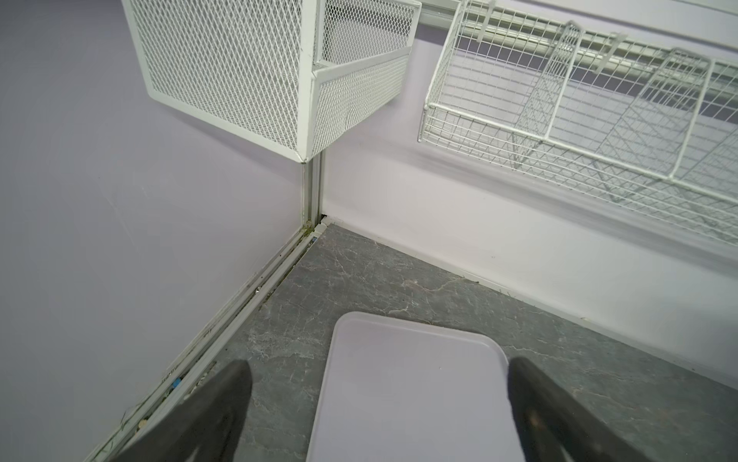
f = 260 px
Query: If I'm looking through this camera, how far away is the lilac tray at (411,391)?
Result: about 35.1cm
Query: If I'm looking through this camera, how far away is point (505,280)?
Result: about 53.4cm
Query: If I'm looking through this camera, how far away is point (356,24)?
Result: about 34.4cm
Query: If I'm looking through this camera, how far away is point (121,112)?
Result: about 21.7cm
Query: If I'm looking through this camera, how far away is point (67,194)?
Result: about 20.3cm
